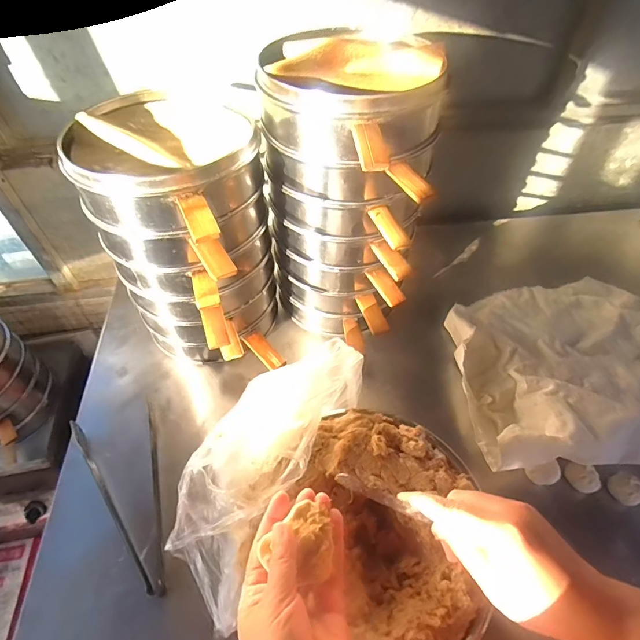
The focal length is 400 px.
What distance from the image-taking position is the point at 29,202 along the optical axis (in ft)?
2.664

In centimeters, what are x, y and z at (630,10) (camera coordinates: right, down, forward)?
(77.5, -77.3, 99.6)

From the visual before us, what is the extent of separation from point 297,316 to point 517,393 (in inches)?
15.53

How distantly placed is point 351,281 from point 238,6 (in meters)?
0.500

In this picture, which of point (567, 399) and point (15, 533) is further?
point (15, 533)

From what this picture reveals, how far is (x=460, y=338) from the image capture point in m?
0.699

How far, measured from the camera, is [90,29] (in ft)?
2.123

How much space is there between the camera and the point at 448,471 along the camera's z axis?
46.5cm

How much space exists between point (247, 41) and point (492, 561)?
82.9 cm

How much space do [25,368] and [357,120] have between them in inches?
38.01

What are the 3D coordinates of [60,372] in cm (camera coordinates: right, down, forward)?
(-76.1, 15.5, 117.1)

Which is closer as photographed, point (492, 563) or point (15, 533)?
point (492, 563)

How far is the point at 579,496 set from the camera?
560mm

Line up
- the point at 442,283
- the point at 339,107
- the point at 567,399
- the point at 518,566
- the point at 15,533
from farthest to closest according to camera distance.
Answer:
1. the point at 15,533
2. the point at 442,283
3. the point at 567,399
4. the point at 339,107
5. the point at 518,566

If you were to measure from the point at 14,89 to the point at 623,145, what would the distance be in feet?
4.031

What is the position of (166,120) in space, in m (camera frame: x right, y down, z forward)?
(-0.296, -0.384, 0.770)

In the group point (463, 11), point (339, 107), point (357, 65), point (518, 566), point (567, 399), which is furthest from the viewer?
point (463, 11)

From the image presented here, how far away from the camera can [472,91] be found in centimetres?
81.5

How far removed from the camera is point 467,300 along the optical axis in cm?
89.4

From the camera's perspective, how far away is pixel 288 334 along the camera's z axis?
75.6cm

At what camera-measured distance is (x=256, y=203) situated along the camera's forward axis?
56.6 centimetres

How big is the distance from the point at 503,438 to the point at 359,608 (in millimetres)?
291

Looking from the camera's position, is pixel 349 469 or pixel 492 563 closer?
pixel 492 563
